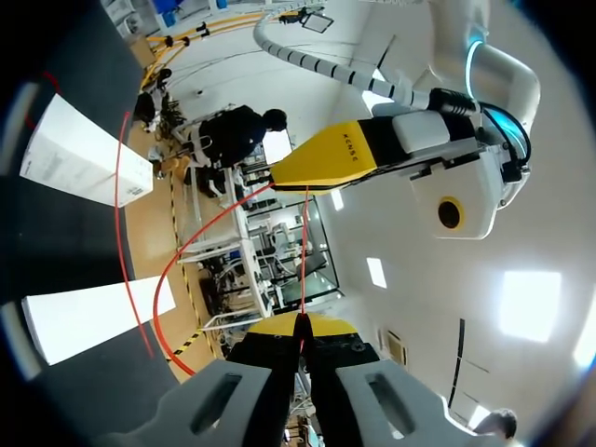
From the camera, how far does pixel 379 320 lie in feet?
12.101

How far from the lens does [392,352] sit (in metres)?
3.190

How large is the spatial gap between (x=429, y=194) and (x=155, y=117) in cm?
225.5

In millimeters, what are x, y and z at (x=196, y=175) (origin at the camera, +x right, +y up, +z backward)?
(-1570, 776, -2534)

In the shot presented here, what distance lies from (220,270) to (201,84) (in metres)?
2.608

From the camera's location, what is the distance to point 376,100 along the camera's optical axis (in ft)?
6.479

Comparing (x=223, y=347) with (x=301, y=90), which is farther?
(x=301, y=90)

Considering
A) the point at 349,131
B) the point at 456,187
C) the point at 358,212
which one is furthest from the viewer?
the point at 358,212

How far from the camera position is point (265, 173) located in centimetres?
325.5

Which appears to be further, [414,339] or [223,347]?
[414,339]

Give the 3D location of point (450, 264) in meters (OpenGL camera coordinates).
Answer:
(1.545, -0.388, -1.614)

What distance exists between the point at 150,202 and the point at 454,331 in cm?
342.2

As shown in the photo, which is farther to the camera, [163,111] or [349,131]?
[163,111]

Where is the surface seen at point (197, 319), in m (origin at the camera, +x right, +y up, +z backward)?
(-1.075, -0.938, -1.641)

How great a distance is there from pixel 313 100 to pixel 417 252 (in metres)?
2.976

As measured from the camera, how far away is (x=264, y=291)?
1.794 meters

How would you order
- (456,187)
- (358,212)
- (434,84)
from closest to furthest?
(456,187)
(434,84)
(358,212)

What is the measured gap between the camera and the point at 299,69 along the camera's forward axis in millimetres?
2115

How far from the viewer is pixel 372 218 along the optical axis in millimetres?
3225

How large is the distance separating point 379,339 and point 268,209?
4.490 metres

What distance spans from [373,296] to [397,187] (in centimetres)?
250.5

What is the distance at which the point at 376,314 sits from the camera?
12.494ft

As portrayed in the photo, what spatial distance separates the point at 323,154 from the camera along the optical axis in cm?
8.7
